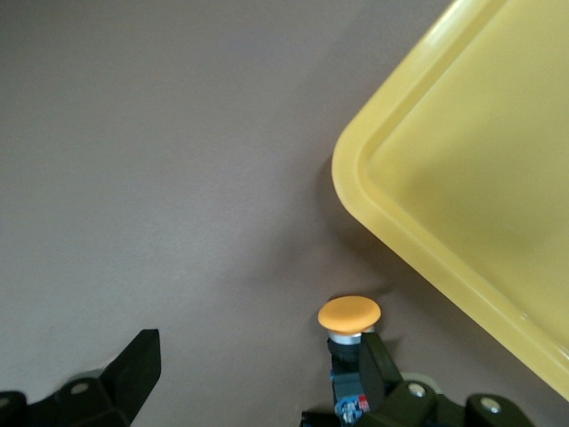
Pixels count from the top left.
What depth does the camera see the spot at pixel (379, 126) at? (Unit: cm) Answer: about 19.6 centimeters
Give the depth of the orange-capped black button located at (350, 342) relative to the camera. (Unit: cm) Answer: about 21.4 centimeters
Distance from the spot at pixel (221, 100) to the orange-capped black button located at (350, 342)? (Unit: cm) Answer: about 17.8 centimeters
Distance of the spot at pixel (499, 192) from the lens? (Unit: cm) Answer: about 21.9 centimeters
How far is the spot at pixel (476, 312) from me, looking through this camera? (Unit: cm) Answer: about 19.8 centimeters
How long would a straight line from the yellow tray located at (461, 178) to the spot at pixel (148, 19) be? (Unit: cm) Answer: about 23.2 centimeters
How far back from the lens is the yellow tray located at (461, 178)? (Unit: cm) Answer: about 22.0 centimeters
From the spot at pixel (395, 36), how far is the spot at pixel (499, 192)? (Unit: cm) Answer: about 11.9 centimeters
